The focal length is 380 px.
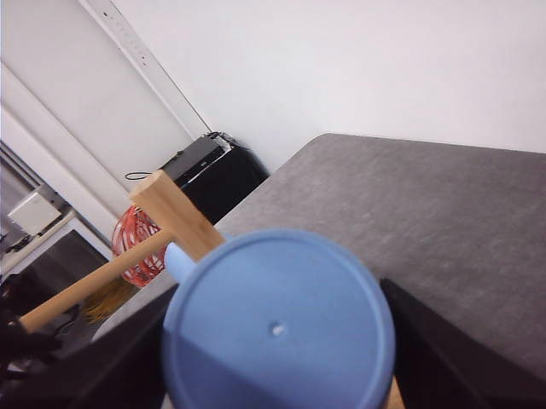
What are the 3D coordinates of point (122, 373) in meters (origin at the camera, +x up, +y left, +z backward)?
(-0.033, 0.030, -0.074)

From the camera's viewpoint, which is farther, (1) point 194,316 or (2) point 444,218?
(2) point 444,218

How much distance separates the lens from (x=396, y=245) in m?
0.572

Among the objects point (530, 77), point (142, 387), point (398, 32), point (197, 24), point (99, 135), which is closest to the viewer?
point (142, 387)

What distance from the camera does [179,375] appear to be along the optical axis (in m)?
0.083

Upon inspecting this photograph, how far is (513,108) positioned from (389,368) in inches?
22.67

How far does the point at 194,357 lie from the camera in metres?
0.084

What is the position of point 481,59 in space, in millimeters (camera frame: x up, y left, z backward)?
(197, -274, -529)

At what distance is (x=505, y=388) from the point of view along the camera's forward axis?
0.068 m

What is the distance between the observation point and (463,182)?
59.5 cm

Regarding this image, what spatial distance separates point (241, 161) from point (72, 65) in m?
0.881

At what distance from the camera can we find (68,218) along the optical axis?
2005 mm

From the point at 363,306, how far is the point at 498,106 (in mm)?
582

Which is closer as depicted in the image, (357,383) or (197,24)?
(357,383)

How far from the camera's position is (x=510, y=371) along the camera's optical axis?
0.070 m

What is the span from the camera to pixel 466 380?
0.068 meters

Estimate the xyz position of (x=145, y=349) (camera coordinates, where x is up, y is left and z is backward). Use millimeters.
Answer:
(-31, 29, -83)

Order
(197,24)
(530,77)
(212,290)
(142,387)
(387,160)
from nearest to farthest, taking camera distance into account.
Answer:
(142,387) → (212,290) → (530,77) → (387,160) → (197,24)

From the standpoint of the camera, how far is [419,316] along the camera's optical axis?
0.287 feet

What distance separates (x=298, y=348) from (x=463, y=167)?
619 millimetres

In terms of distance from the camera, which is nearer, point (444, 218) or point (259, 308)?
point (259, 308)

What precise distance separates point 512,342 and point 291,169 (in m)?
0.684

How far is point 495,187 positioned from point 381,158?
0.853ft
